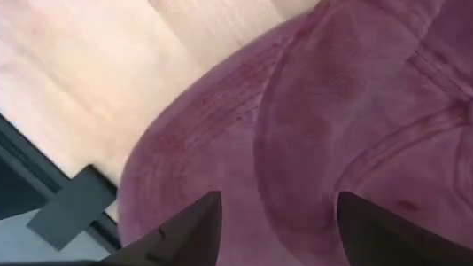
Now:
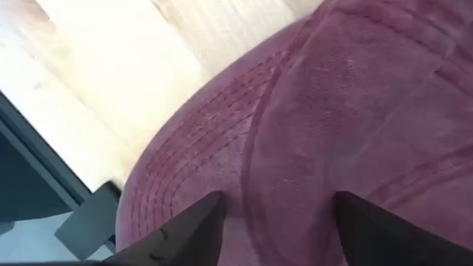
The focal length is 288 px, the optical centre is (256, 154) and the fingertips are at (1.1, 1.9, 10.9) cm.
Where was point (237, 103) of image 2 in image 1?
[247, 82]
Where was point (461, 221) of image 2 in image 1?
[420, 178]
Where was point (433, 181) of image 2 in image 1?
[399, 147]
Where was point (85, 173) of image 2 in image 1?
[62, 158]
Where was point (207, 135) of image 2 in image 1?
[217, 111]
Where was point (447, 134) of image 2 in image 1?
[410, 107]
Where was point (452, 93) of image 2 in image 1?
[412, 73]
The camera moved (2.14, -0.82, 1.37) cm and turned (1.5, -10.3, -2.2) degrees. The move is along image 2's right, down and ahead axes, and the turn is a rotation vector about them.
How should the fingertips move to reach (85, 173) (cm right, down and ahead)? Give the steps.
Match in image 1: (62, 158)
Lens distortion: small
Corrected for the turn = (62, 158) rotated by (-1.5, 10.3, 2.2) degrees = (130, 159)
Parallax in x = 130 - 85 = 45 px
Pixels from centre = 130 - 256 = -126 px
Depth = (focal length * move right - pixels from centre * move ahead) / parallax = (288 * 2.14 - (-126) * 1.37) / 45 = (616.32 - (-172.62)) / 45 = 788.94 / 45 = 17.5 cm
Right of the camera = (x - centre x) * depth / focal length = (85 - 256) * 17.5 / 288 = -10.4 cm
Down from the camera = (y - centre y) * depth / focal length = (173 - 154) * 17.5 / 288 = 1.2 cm
Offset = (right, down, depth) - fingertips = (-10.4, 1.2, 17.5) - (1.1, 1.9, 10.9) = (-11.5, -0.7, 6.6) cm
Between the fingers? no
